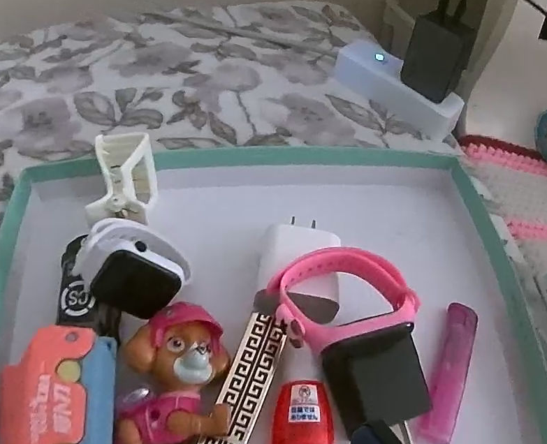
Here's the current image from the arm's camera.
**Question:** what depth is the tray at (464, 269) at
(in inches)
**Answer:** 10.5 inches.

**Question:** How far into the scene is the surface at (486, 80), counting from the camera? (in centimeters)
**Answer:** 34.4 centimeters.

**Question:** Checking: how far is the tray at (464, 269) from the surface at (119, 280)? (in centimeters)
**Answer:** 21.4 centimeters.

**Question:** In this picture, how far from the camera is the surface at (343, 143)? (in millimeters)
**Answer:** 330 millimeters.

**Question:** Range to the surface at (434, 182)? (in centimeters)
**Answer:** 30.3 centimeters.

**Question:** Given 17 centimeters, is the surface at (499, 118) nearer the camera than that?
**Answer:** No.

